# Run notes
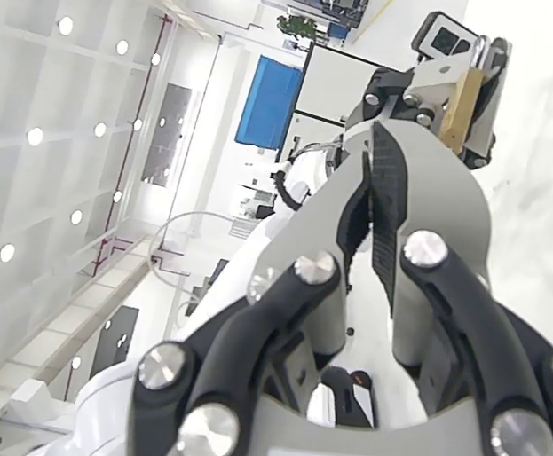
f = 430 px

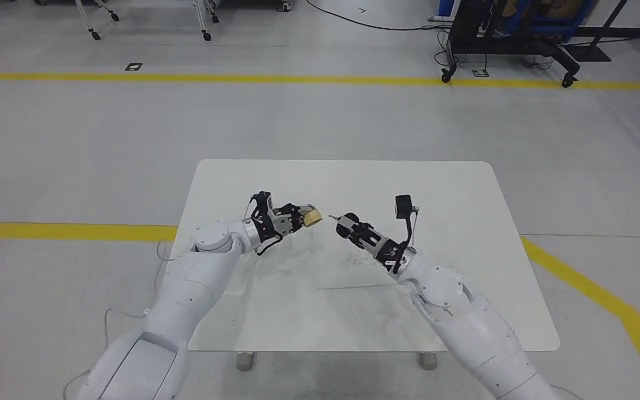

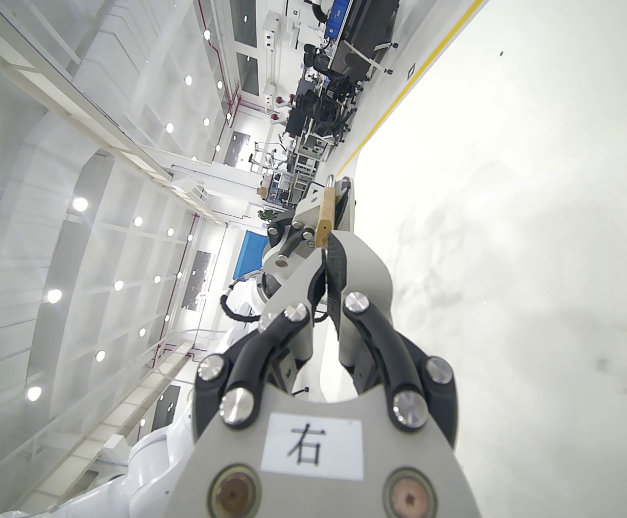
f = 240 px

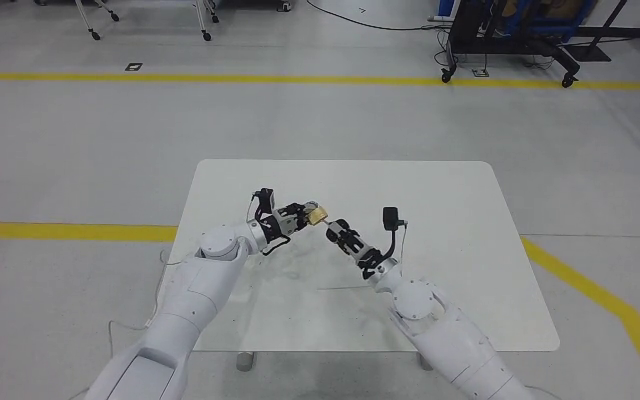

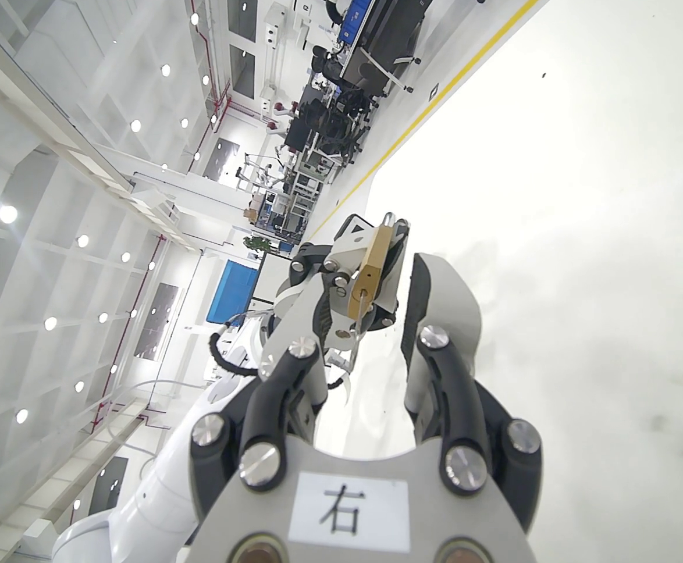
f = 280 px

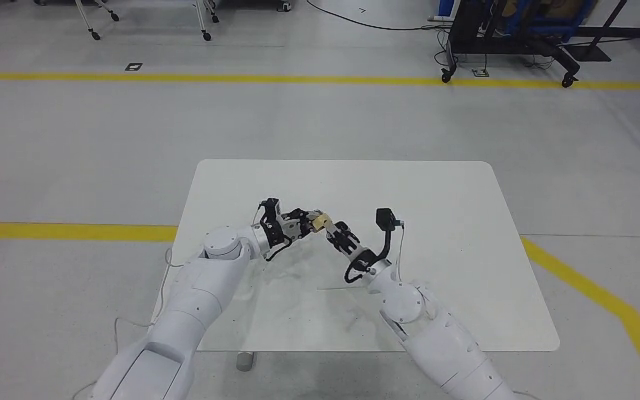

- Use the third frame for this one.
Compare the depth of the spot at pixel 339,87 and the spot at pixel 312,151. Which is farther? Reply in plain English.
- The spot at pixel 312,151, it's more distant.
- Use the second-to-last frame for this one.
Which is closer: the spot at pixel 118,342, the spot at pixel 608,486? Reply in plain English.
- The spot at pixel 608,486, it seems.
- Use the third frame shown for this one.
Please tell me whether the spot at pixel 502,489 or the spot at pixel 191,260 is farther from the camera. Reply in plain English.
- That would be the spot at pixel 191,260.
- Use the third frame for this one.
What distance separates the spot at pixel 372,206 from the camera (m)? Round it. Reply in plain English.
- Around 0.5 m.
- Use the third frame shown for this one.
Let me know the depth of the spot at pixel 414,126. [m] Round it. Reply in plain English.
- The camera is 0.4 m from the spot at pixel 414,126.
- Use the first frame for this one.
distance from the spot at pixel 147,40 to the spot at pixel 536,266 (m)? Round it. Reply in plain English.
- They're about 6.8 m apart.
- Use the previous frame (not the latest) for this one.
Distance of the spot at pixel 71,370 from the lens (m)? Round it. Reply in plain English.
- 4.7 m, roughly.
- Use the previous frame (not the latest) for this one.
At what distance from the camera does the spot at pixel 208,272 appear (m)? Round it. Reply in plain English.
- Close to 6.2 m.
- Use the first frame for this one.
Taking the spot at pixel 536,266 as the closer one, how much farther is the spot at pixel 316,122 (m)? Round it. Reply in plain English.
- About 1.9 m further away.
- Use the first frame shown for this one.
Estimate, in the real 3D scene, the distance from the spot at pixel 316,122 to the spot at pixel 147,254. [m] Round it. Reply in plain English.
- Around 5.4 m.
